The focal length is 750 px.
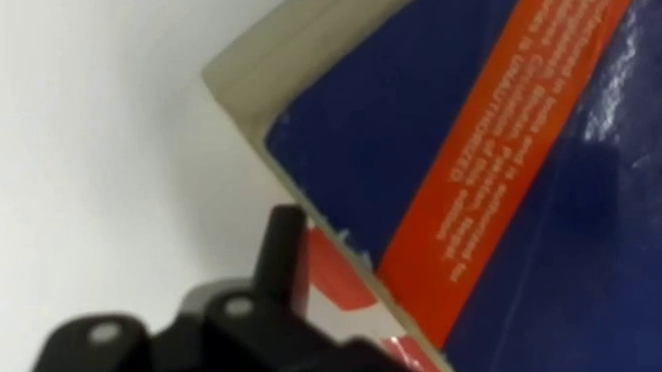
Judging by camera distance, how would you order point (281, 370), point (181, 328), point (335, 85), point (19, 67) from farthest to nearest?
point (19, 67) → point (335, 85) → point (181, 328) → point (281, 370)

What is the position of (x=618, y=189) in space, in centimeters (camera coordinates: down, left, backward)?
(0.1, -6.6, -17.0)

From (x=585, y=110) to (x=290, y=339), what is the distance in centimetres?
8.9

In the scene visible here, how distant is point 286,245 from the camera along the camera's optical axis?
0.450 feet

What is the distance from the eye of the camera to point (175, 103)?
0.606 feet

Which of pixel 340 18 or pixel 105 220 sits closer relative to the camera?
pixel 340 18

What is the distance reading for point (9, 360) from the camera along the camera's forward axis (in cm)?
19.5

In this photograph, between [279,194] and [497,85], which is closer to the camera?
[497,85]

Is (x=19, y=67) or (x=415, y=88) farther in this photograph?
(x=19, y=67)

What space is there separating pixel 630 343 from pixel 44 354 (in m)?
0.141

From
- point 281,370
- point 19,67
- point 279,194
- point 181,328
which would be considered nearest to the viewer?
point 281,370

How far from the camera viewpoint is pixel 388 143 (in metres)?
0.148

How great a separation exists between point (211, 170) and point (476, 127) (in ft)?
0.240

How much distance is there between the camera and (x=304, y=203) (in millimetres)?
148

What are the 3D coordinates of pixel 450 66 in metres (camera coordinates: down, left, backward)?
(-0.024, -0.024, -0.148)

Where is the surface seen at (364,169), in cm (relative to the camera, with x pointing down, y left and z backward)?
(-0.3, -0.7, -14.8)

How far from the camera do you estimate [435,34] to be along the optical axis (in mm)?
144

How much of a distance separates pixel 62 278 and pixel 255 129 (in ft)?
0.261

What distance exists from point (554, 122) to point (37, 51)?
0.117 metres

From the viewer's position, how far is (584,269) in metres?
0.173

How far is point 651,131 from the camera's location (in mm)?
168

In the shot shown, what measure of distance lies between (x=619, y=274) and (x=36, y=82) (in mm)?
144

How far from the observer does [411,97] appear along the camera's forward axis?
0.147 metres
